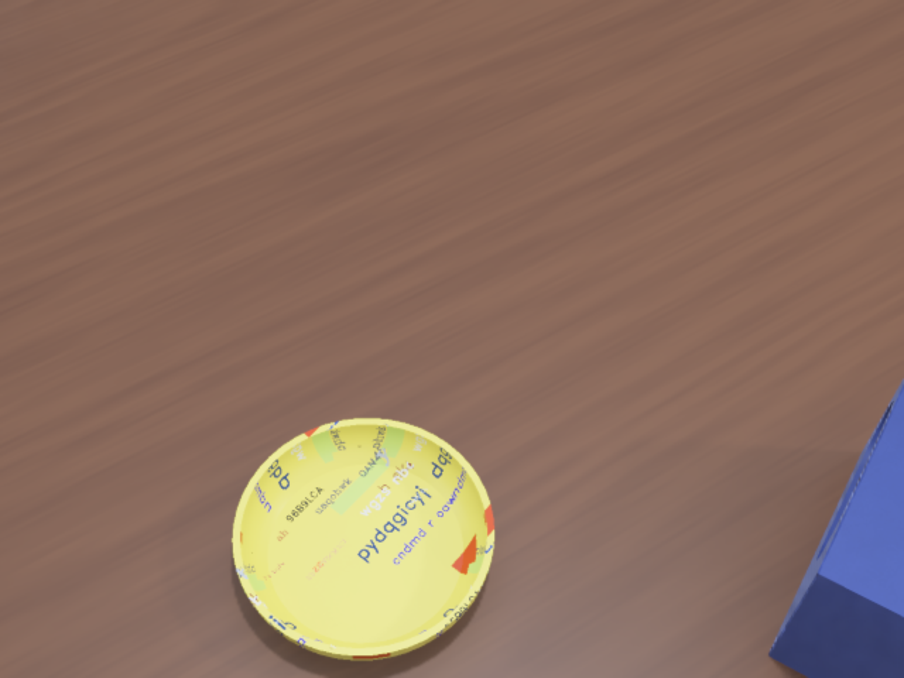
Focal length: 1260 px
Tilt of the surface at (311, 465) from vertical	41 degrees
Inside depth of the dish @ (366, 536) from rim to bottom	1.4 cm
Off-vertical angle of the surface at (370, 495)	90 degrees
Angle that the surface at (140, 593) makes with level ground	0 degrees
